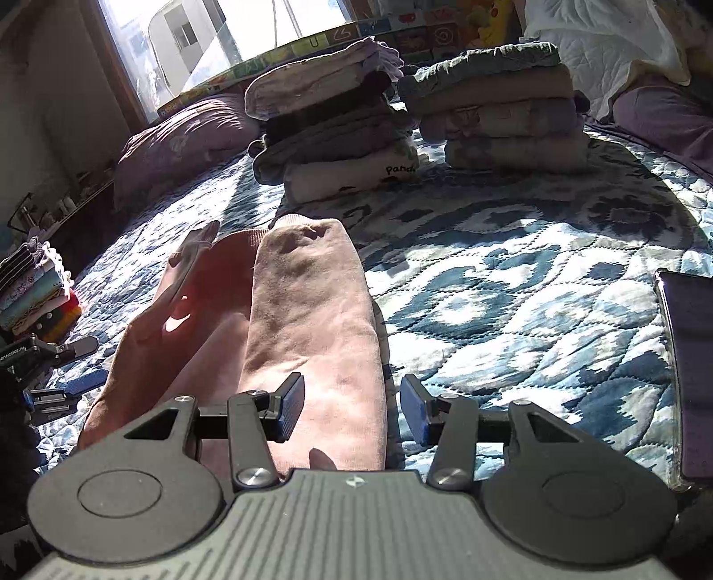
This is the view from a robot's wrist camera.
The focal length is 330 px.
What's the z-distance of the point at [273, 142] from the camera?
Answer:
454 millimetres
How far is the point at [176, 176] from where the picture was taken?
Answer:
1149 millimetres
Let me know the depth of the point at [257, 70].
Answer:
1343 millimetres
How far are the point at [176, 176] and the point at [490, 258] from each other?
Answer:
1314 millimetres
